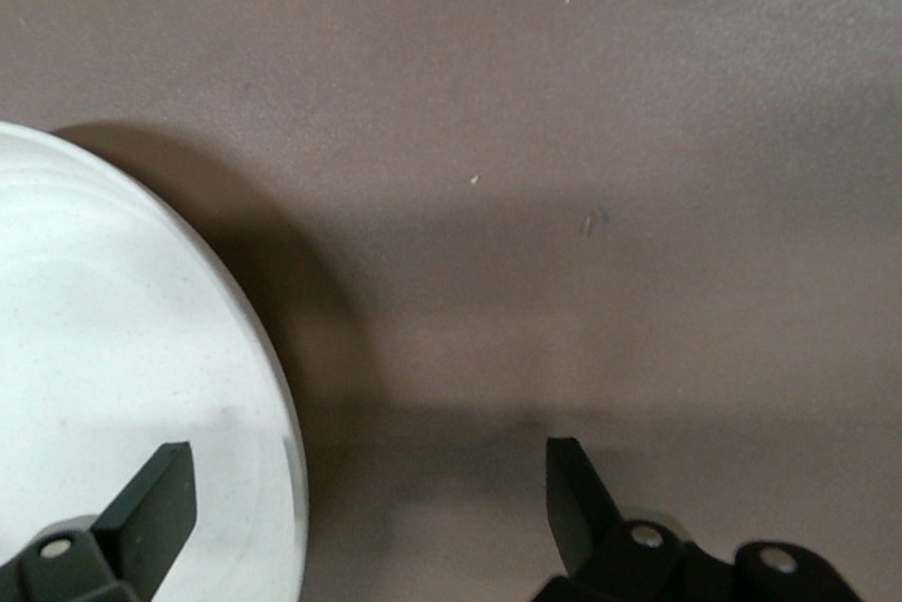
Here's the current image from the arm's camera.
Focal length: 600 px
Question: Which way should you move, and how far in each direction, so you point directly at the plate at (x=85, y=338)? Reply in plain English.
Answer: Move the gripper 92 millimeters to the left and 24 millimeters up.

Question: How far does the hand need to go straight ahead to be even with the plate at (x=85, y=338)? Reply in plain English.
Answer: I'd say 28 millimeters.

